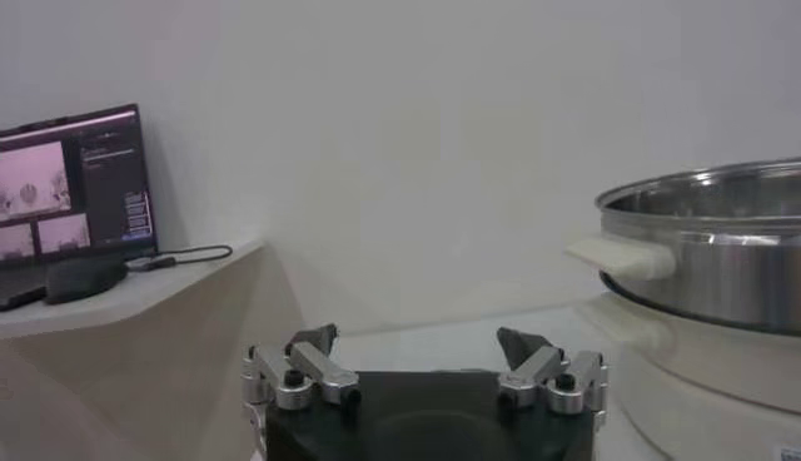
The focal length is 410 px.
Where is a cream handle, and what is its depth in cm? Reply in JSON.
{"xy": [627, 258], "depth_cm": 30.4}
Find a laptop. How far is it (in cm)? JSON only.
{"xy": [76, 207], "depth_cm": 72.8}
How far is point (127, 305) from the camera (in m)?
0.41
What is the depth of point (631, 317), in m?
0.34
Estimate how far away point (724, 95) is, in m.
0.62
